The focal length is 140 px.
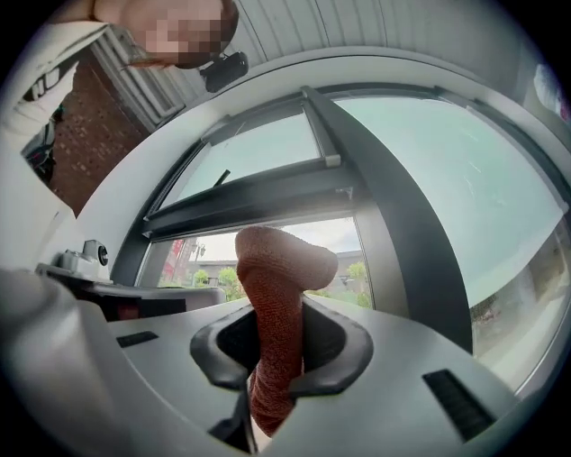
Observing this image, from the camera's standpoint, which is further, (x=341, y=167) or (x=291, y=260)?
(x=341, y=167)

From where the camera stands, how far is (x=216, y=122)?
3.777 ft

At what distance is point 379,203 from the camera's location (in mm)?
154

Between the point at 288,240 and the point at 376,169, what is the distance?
0.197 metres

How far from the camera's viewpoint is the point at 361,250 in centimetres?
25.2

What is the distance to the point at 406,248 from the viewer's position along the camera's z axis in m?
0.120

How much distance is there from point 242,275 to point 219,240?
1.203 feet

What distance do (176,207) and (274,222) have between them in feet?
1.246

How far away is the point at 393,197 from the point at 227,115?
1.979 metres

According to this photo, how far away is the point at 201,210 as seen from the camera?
37.6 centimetres

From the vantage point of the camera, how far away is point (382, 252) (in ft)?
0.530

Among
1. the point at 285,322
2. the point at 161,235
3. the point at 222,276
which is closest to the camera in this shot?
the point at 285,322

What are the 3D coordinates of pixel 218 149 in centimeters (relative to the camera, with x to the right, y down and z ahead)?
(-49.6, -58.5, 86.0)

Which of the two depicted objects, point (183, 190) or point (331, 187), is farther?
point (183, 190)

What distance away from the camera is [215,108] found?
1.118 metres

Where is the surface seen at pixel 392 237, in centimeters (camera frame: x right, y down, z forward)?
(12.0, 1.1, 13.1)

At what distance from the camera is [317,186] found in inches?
10.79

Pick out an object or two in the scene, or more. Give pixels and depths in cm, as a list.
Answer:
- cloth (278,269): 7.6 cm
